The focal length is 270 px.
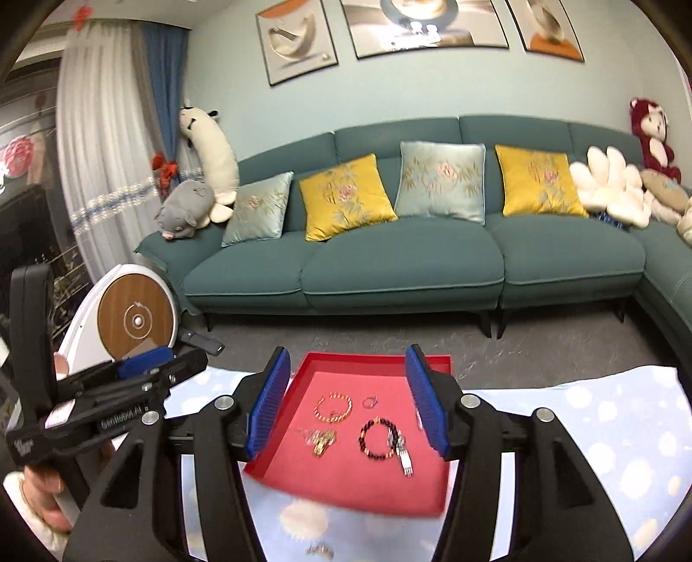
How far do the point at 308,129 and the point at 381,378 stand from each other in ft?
4.989

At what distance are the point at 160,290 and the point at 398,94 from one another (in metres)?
1.640

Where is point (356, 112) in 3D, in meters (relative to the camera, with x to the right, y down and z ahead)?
(0.059, -0.973, 1.321)

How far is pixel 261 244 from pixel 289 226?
0.683 feet

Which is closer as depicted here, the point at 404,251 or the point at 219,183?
the point at 404,251

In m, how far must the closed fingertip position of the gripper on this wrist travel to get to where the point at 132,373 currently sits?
0.188

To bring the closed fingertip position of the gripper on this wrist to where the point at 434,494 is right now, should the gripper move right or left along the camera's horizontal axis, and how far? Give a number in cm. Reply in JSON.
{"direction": "right", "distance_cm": 10.1}

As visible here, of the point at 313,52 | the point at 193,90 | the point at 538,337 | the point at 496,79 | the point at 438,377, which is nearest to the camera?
the point at 438,377

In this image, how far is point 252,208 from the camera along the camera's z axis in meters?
1.315

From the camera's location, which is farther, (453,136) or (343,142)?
(343,142)

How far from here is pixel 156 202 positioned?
1314 millimetres

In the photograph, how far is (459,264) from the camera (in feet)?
2.548

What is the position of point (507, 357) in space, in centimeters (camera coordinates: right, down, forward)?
(58.2, 27.8, 80.7)

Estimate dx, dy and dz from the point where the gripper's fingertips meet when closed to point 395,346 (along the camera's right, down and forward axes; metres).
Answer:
(0.190, 0.223, 0.883)

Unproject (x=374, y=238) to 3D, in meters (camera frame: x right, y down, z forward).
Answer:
(0.107, -0.160, 1.012)

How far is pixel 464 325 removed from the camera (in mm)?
1016

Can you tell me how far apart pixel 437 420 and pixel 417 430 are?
0.942ft

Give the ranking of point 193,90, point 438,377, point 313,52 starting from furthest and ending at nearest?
1. point 193,90
2. point 313,52
3. point 438,377

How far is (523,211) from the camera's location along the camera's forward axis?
3.000 feet

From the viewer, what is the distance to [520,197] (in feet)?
3.000

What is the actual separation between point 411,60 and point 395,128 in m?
0.471

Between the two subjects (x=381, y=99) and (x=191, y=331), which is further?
(x=191, y=331)

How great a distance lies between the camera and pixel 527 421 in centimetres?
6.9

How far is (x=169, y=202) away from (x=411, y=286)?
124.3 cm

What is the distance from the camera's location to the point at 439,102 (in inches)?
45.97

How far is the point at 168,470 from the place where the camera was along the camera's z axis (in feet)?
0.176

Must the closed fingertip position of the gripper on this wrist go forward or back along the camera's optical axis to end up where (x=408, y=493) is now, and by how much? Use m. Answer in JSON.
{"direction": "forward", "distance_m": 0.102}
